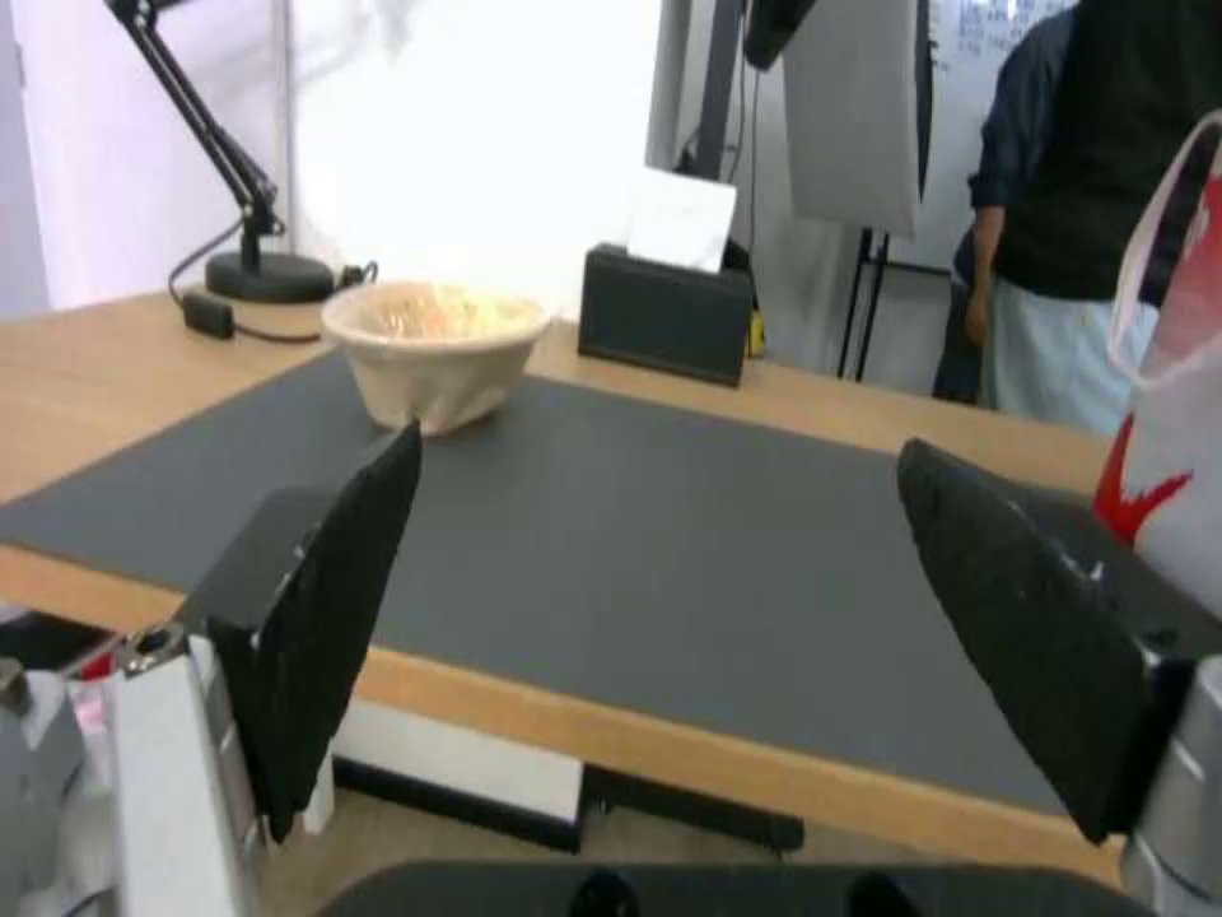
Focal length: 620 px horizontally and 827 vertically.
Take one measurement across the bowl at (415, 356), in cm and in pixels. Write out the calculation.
Real size ≈ 13.9 cm
Opposite edges: (345, 355), (527, 360)
Size in pixels = √((527 − 345)² + (360 − 355)²) = 182 px
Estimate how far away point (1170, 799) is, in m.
0.074
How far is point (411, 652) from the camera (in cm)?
29.7
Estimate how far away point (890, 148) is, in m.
1.708
